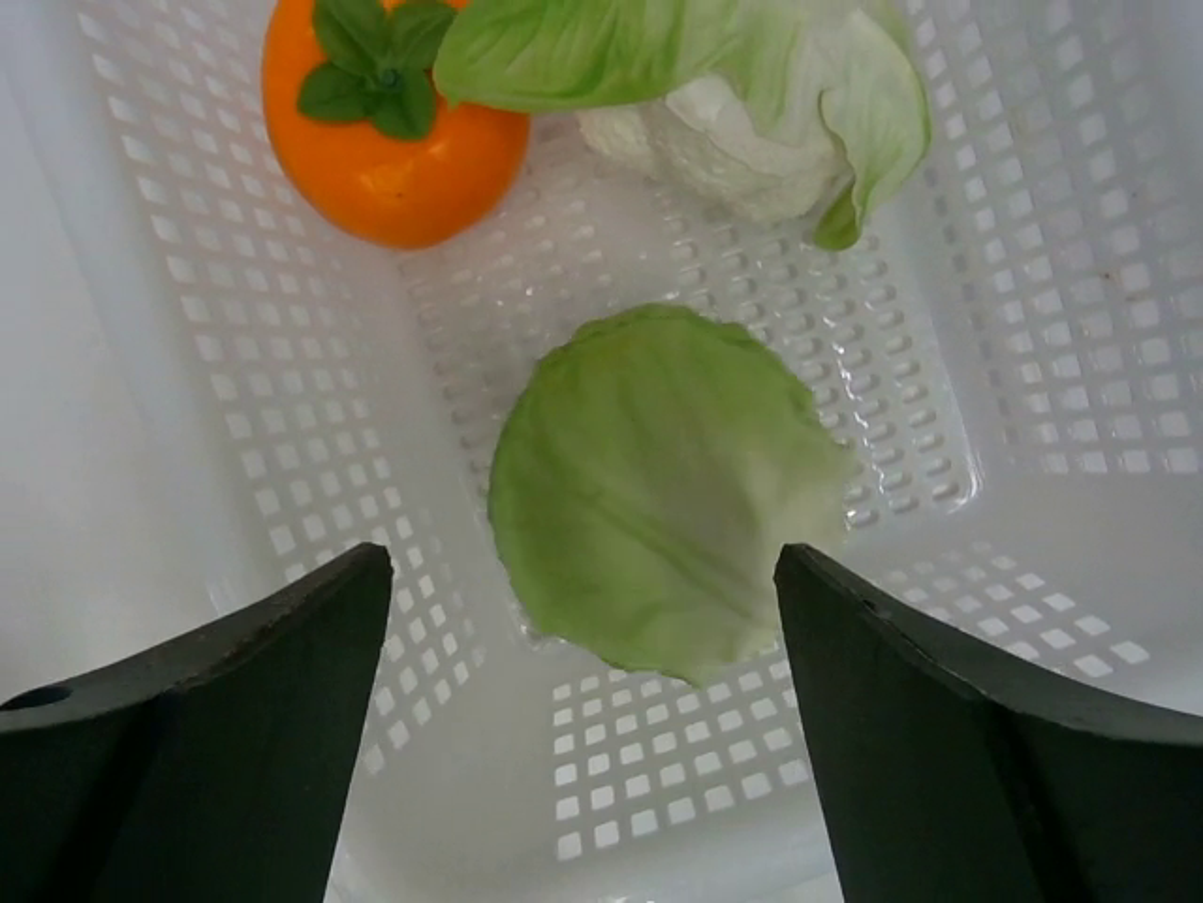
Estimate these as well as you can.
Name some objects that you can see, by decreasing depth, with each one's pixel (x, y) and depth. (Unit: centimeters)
- white plastic basket: [1010, 354], 24.5 cm
- orange persimmon: [395, 192], 20.9 cm
- white cauliflower: [700, 138], 18.9 cm
- green cabbage leaf: [651, 476], 18.8 cm

